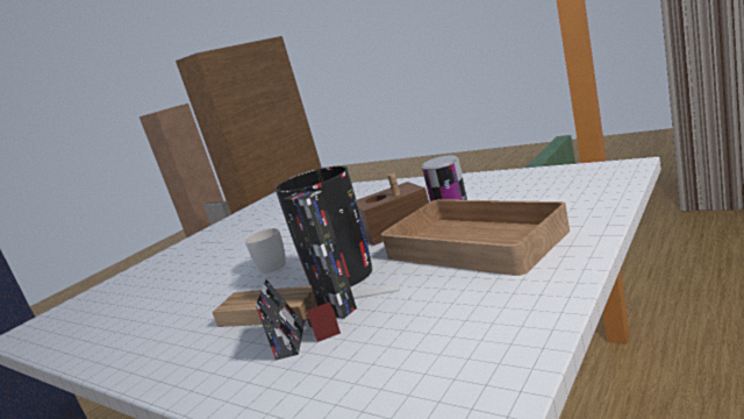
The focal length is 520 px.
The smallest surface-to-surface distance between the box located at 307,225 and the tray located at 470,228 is 14.8 cm.
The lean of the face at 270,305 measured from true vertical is 21 deg.
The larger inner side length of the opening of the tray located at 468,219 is 25.7 cm.
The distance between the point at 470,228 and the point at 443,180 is 11.7 cm.
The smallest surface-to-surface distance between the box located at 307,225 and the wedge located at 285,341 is 2.9 cm.
